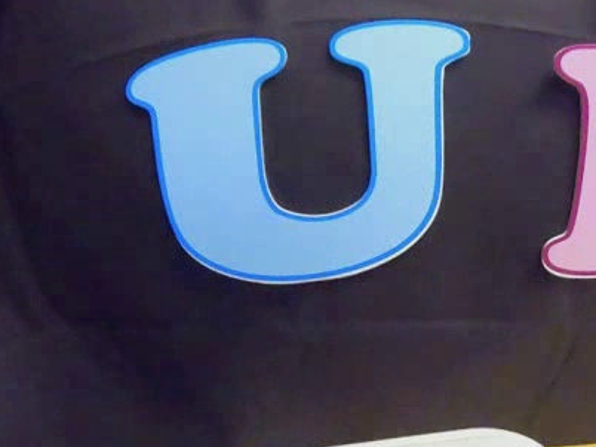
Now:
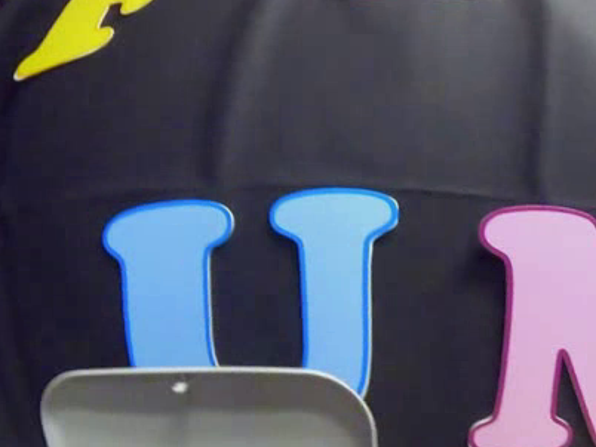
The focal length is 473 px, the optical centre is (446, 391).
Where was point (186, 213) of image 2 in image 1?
[229, 52]
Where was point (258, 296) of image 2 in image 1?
[318, 124]
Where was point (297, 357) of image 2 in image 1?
[364, 179]
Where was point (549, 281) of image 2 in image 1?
out of view
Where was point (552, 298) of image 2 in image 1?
out of view
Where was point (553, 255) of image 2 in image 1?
out of view
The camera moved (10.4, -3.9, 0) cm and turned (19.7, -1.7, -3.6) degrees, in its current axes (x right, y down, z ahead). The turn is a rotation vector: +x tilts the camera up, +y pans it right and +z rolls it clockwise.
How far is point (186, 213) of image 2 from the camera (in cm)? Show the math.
In image 1: (229, 52)
Lens distortion: too large to triangulate
Depth by eye ≈ 43.1 cm
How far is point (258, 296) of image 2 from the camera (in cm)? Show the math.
In image 1: (318, 124)
Lens distortion: too large to triangulate
Depth by eye ≈ 46.8 cm
